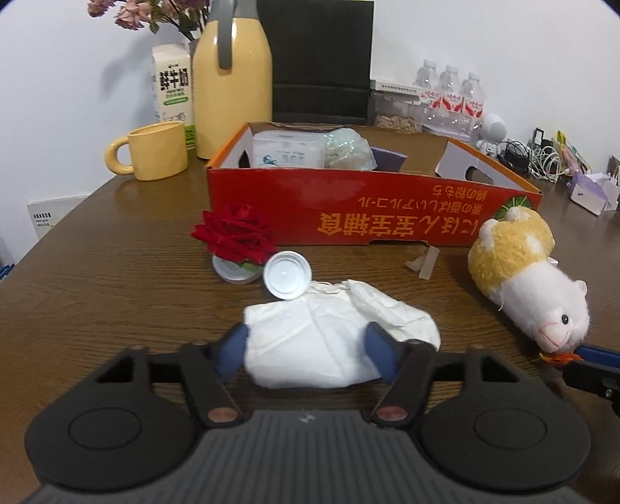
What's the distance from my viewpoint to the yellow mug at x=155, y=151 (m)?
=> 0.360 m
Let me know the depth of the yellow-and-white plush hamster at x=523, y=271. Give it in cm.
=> 15.9 cm
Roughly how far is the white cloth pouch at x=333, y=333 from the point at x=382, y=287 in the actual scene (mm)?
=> 80 mm
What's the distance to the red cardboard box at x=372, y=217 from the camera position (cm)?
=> 23.2 cm
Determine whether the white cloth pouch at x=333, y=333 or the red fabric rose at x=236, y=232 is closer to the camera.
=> the white cloth pouch
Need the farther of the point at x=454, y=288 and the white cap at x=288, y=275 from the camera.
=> the point at x=454, y=288
